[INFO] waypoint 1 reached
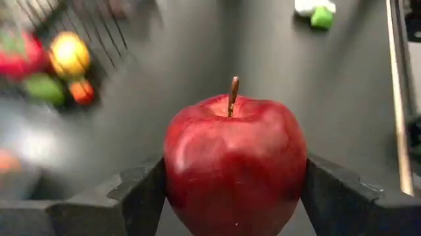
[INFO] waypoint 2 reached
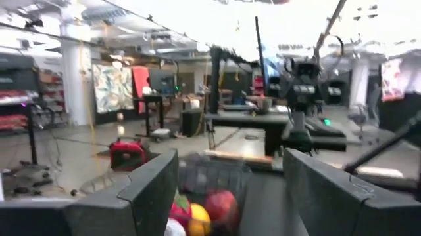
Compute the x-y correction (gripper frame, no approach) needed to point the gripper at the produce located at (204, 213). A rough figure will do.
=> 3 cm to the left and 28 cm down
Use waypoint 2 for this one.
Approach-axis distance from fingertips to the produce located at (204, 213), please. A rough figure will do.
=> 26 cm
